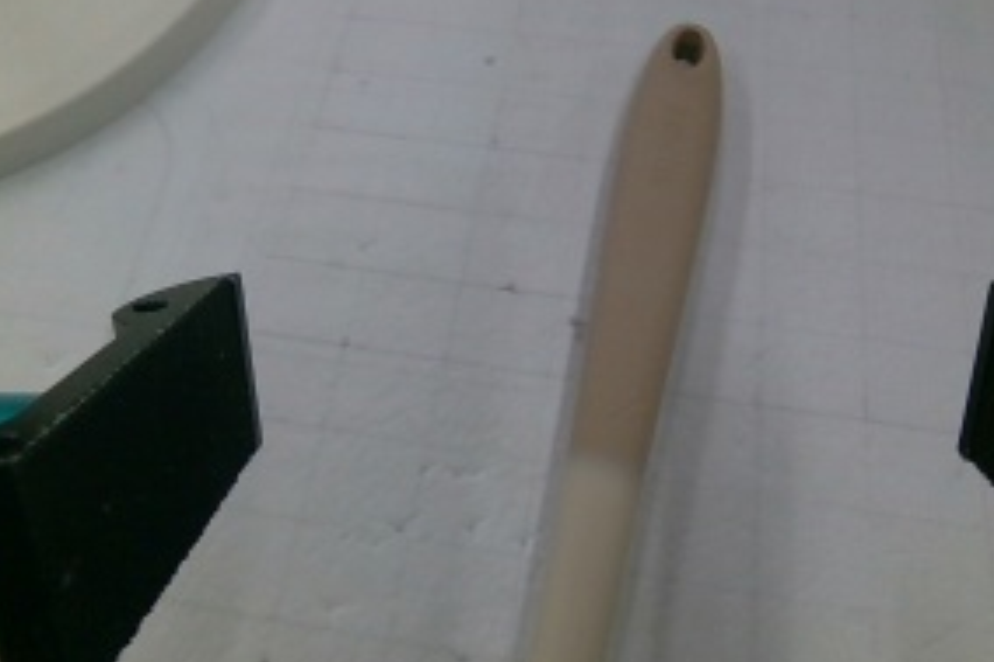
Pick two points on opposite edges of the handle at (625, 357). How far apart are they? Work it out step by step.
Actual size ≈ 2.0 cm
Endpoints: (578, 348), (670, 367)
Size in the image = √((670 − 578)² + (367 − 348)²) = 94 px
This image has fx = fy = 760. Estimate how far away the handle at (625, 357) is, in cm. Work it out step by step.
Distance from the camera = focal length × actual size / size in the image = 760 × 2.0 / 94 = 16.2 cm
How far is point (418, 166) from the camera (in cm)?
19.7
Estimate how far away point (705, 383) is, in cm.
17.1
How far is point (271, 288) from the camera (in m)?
0.183
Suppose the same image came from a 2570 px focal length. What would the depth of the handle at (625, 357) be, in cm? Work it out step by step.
Distance from the camera = focal length × actual size / size in the image = 2570 × 2.0 / 94 = 54.7 cm
